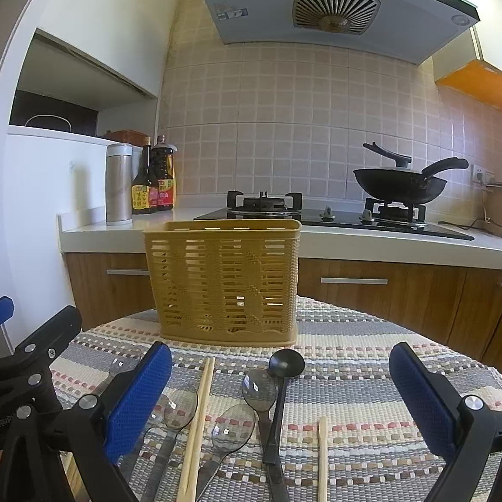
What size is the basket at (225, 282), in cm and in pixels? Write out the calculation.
Physical size ≈ 16.2 cm
Edges: (223, 218), (223, 345)
Size in the image = 345 - 218 = 127 px
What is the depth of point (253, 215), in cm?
68.4
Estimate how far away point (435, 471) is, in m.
0.142
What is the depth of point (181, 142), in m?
0.955
